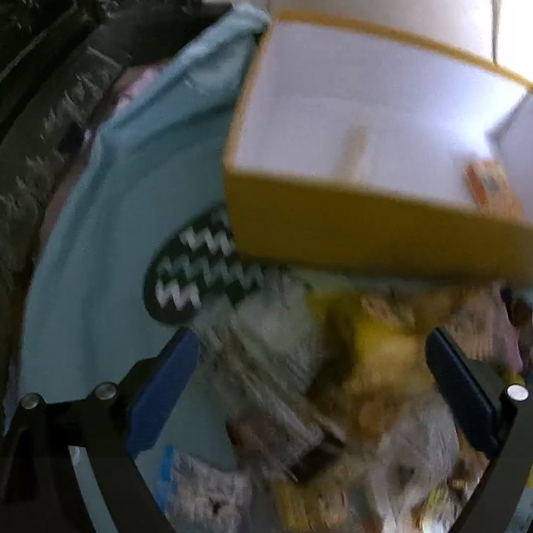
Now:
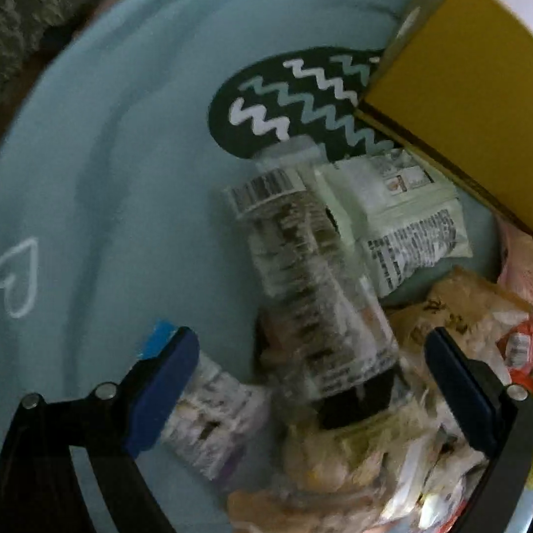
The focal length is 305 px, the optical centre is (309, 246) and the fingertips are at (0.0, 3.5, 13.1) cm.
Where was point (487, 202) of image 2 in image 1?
[383, 277]
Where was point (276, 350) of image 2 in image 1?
[248, 444]
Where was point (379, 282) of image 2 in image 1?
[294, 382]
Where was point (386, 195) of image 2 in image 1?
[278, 319]
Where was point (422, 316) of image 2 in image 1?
[338, 394]
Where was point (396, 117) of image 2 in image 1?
[261, 252]
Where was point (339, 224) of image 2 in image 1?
[254, 353]
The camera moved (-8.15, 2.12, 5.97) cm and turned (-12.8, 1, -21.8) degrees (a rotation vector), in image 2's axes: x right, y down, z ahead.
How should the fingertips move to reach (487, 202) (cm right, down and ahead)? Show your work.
Same point in image 1: (383, 277)
Lens distortion: too large to triangulate
Depth by eye ≈ 20.0 cm
Right of the camera ≈ 13.4 cm
Down from the camera ≈ -3.3 cm
Offset = (right, down, depth) − fingertips = (13.4, -3.3, 20.0) − (0.0, 3.5, 13.1) = (13.4, -6.8, 6.9) cm
If I closed now, would that point be between the fingertips? no
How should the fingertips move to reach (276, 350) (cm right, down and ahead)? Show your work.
Same point in image 1: (248, 444)
Lens distortion: too large to triangulate
Depth by eye ≈ 14.9 cm
Right of the camera ≈ -1.7 cm
Down from the camera ≈ 5.4 cm
Offset = (right, down, depth) − fingertips = (-1.7, 5.4, 14.9) − (0.0, 3.5, 13.1) = (-1.7, 1.9, 1.8) cm
If I closed now, would that point be between the fingertips? no
